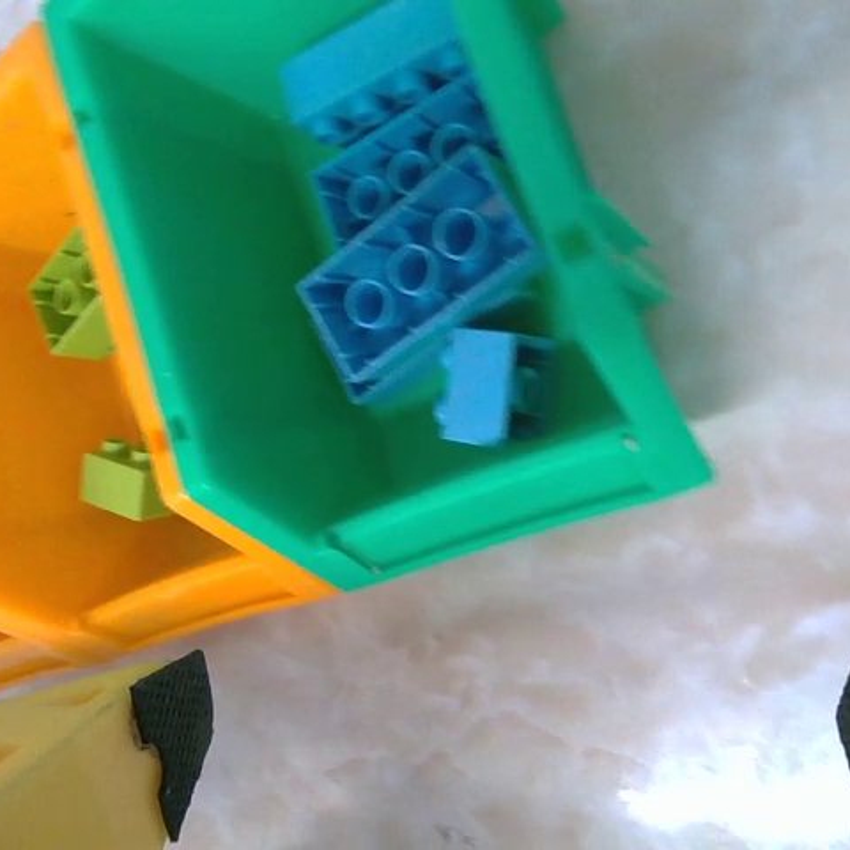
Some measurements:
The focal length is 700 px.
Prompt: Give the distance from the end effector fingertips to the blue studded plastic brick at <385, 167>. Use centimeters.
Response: 17.7

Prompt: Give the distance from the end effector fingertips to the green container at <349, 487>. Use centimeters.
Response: 14.0

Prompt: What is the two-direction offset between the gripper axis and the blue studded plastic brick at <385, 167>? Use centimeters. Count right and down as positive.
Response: [-4.1, -5.3]

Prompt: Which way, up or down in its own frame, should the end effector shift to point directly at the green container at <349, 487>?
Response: down

